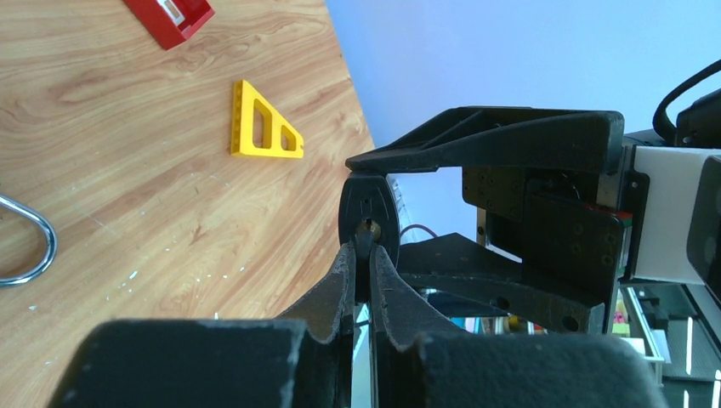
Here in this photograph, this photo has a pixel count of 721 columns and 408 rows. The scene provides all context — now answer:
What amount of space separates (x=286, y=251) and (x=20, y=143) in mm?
300

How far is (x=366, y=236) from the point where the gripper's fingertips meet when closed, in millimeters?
22

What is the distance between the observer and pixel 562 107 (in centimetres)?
71.8

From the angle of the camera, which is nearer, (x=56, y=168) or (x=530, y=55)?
(x=56, y=168)

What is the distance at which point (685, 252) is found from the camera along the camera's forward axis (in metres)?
0.145

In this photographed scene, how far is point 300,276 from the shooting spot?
0.521 meters

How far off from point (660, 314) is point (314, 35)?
14.971 feet

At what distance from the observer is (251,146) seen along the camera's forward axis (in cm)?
44.5

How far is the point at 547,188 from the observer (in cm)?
18.7

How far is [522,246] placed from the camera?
20.0 centimetres

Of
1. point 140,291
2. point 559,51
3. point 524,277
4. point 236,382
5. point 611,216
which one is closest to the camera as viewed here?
point 236,382

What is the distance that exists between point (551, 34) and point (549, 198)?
0.625 meters

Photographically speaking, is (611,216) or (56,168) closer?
(611,216)

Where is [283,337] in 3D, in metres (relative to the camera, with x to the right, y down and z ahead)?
(-0.008, 0.012, 0.034)

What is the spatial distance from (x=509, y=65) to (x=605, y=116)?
2.126 feet

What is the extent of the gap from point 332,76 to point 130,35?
400 millimetres

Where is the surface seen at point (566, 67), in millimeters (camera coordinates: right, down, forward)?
(374, -262, 682)

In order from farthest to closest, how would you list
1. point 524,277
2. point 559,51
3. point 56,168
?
point 559,51, point 56,168, point 524,277

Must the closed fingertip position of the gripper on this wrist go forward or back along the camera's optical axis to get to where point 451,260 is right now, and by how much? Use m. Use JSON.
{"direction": "forward", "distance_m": 0.058}

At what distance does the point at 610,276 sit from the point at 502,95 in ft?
2.163

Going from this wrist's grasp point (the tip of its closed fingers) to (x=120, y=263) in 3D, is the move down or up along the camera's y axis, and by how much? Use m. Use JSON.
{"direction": "down", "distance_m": 0.029}

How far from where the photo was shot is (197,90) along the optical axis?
40.3 cm

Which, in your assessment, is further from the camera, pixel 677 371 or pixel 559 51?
pixel 677 371

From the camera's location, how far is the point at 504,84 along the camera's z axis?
72.9cm

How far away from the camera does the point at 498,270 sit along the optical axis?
19.3 centimetres

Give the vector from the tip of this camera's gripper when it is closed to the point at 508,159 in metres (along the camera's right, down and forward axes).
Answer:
(0.065, -0.039, 0.014)

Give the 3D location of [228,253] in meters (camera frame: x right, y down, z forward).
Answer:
(-0.155, 0.052, 0.411)
